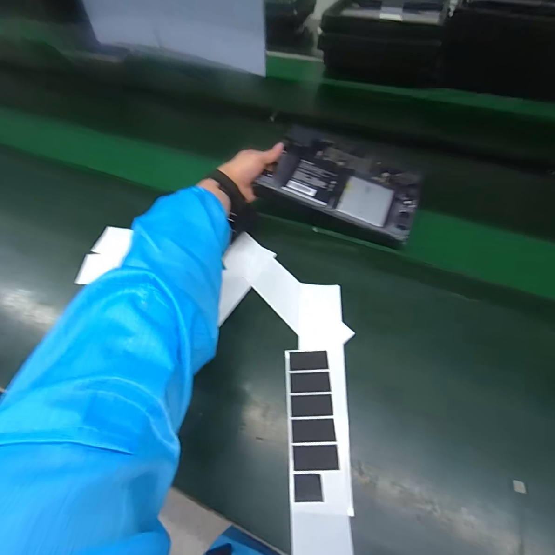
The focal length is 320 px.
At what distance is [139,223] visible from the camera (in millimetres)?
333

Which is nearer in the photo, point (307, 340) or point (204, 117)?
point (307, 340)

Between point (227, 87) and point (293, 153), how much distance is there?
0.704 meters

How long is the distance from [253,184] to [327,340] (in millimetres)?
270

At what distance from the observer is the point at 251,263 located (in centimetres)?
48.9

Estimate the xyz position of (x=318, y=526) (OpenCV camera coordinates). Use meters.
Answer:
(0.040, 0.244, 0.314)

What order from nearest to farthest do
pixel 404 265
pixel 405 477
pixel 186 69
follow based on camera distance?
pixel 405 477 → pixel 404 265 → pixel 186 69

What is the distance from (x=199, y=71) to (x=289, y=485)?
1.176 meters

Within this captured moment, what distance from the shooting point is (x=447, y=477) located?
1.104 feet

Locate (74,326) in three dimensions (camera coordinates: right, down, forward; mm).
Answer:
(-154, 37, 244)

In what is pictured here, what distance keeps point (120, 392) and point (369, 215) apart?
16.84 inches

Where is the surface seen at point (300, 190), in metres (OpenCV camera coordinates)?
(0.037, -0.141, 0.518)

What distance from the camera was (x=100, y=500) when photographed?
5.61 inches

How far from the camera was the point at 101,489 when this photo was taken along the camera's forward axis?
145 mm

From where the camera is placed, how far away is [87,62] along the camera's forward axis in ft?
3.502

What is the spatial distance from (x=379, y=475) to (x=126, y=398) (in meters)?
0.279

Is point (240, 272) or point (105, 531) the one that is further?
point (240, 272)

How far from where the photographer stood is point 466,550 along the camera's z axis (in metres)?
0.300

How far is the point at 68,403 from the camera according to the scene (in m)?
0.169

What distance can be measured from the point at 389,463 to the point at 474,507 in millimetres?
84

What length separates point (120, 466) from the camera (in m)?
0.158

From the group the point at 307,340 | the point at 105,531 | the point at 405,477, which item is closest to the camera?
the point at 105,531

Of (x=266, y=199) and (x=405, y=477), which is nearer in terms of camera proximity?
(x=405, y=477)
